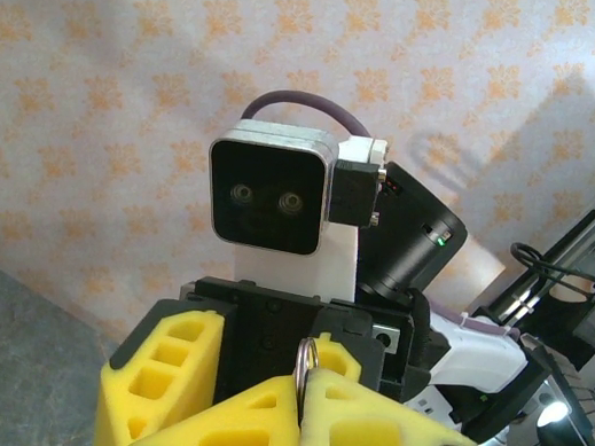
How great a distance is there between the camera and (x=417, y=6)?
1.995ft

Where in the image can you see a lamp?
(552, 416)

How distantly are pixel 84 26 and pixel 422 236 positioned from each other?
1.888ft

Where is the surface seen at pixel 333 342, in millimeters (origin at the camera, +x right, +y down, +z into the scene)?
(12, 39, 148)

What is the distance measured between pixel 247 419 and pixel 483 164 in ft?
2.228

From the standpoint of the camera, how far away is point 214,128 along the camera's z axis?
0.648 m

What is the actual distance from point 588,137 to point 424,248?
58.7 cm

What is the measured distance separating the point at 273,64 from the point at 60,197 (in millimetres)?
369

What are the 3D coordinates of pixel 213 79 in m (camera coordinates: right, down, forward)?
(-0.116, -0.199, 0.629)

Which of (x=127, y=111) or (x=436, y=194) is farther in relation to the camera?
(x=436, y=194)

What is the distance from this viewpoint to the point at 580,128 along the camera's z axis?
0.663 m

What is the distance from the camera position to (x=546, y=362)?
0.449 meters

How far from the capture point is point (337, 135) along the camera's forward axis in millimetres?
656

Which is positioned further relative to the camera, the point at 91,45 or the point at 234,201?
the point at 91,45

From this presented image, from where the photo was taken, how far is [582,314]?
25.23 inches

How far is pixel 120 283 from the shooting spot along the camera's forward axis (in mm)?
711

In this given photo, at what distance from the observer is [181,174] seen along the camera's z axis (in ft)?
2.184

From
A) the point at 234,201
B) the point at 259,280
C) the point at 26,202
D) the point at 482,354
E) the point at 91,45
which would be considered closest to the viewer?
the point at 234,201
